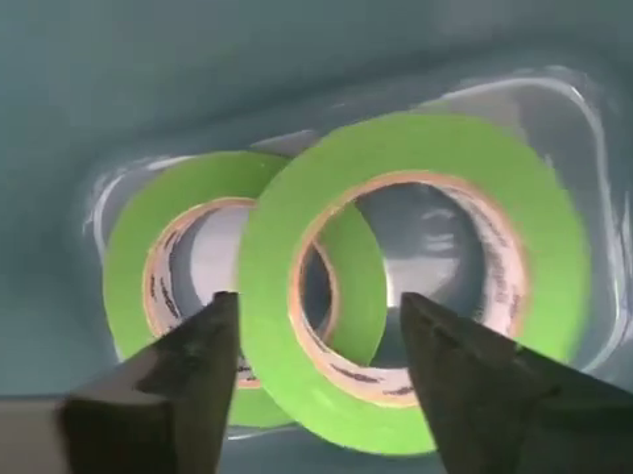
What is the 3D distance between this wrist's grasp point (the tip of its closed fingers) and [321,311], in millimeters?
76

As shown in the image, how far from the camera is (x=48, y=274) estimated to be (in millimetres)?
175

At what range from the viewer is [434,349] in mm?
88

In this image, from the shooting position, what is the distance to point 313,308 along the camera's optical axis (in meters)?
0.185

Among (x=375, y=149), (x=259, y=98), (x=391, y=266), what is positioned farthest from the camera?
(x=391, y=266)

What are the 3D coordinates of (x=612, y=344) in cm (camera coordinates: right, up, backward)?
(12.6, -4.6, -19.0)

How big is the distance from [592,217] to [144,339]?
0.634 ft

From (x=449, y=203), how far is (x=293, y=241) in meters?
0.077

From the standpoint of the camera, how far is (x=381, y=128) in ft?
0.431

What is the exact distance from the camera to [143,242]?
17.4cm

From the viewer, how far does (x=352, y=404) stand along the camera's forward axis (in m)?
0.137

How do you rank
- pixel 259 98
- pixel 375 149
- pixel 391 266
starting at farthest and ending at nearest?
1. pixel 391 266
2. pixel 259 98
3. pixel 375 149

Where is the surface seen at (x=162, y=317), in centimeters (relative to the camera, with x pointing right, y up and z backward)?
(-6.8, -3.6, -18.3)

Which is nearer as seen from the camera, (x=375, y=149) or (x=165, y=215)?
(x=375, y=149)

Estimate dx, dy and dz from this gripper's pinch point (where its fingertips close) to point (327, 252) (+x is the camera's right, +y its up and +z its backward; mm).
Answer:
(2, 14, -52)

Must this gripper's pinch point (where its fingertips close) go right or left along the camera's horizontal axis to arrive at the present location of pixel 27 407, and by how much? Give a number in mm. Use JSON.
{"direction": "left", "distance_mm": 25}

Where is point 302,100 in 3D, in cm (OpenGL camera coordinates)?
(-0.6, 5.4, -16.8)

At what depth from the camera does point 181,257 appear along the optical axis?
19.1 centimetres

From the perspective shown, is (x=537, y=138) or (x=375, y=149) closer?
(x=375, y=149)

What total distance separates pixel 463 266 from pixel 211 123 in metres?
0.120

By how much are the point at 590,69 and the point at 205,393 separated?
17.8 cm

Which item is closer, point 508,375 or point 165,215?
point 508,375

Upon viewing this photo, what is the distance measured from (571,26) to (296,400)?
15.6cm

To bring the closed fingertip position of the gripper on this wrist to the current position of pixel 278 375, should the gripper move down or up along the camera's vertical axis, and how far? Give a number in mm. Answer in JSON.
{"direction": "down", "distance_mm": 24}

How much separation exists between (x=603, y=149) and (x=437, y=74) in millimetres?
72

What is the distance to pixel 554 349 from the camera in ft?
0.460

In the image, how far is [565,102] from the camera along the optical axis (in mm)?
174
